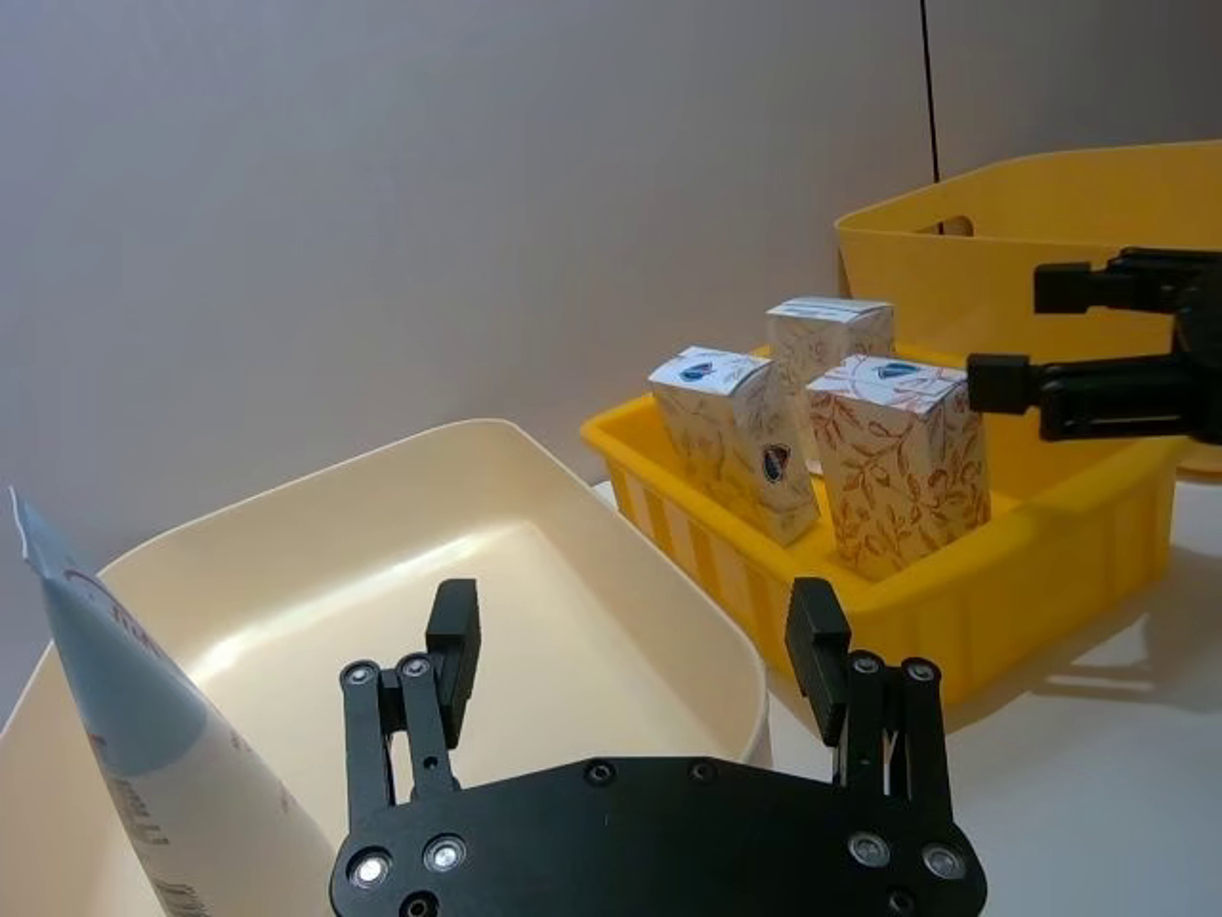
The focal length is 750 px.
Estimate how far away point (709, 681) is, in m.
0.271
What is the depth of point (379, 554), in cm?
47.1
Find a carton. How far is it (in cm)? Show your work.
Position in the image: (898, 430)
Edges: (826, 476), (982, 441)
Apparent span = sqrt((982 - 826)^2 + (476 - 441)^2) = 160 px
Physical span ≈ 6.6 cm
Depth = focal length * physical span / apparent span = 750 * 6.6 / 160 = 30.9 cm
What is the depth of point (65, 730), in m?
0.320
